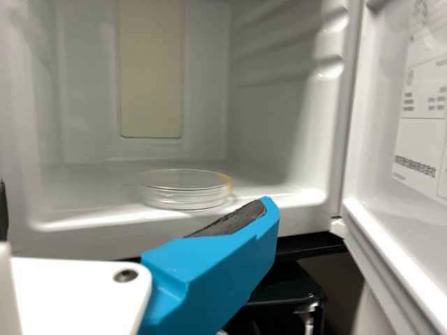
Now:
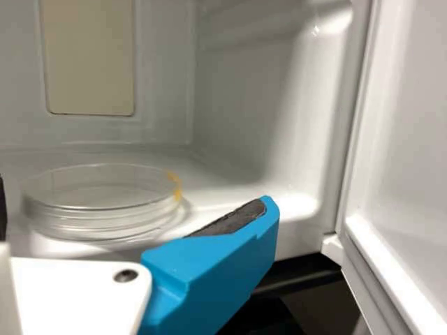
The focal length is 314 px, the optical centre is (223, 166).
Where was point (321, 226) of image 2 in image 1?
[329, 211]
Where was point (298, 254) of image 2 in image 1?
[313, 229]
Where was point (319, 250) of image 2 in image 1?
[328, 230]
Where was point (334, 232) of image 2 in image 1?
[340, 216]
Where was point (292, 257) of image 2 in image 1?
[309, 232]
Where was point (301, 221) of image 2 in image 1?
[315, 206]
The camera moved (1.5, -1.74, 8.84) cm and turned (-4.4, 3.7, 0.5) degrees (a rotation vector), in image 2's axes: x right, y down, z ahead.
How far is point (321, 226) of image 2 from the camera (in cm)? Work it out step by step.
In image 1: (329, 211)
Lens distortion: small
With the camera's turn undone = (329, 211) rotated by (4.4, -3.7, -0.5) degrees = (306, 185)
Parallax in y = 185 − 226 = -41 px
Pixels from centre = 185 − 166 = 19 px
Depth = (focal length × move down − pixels from centre × move ahead) ÷ parallax = (314 × (-1.74) − 19 × 8.84) ÷ (-41) = (-546.36 − 167.96) ÷ (-41) = -714.32 ÷ (-41) = 17.4 cm
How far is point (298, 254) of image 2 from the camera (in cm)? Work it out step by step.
In image 1: (313, 229)
Lens distortion: small
With the camera's turn undone = (313, 229) rotated by (4.4, -3.7, -0.5) degrees = (291, 203)
Parallax in y = 203 − 254 = -51 px
Pixels from centre = 203 − 166 = 37 px
Depth = (focal length × move down − pixels from centre × move ahead) ÷ parallax = (314 × (-1.74) − 37 × 8.84) ÷ (-51) = (-546.36 − 327.08) ÷ (-51) = -873.44 ÷ (-51) = 17.1 cm
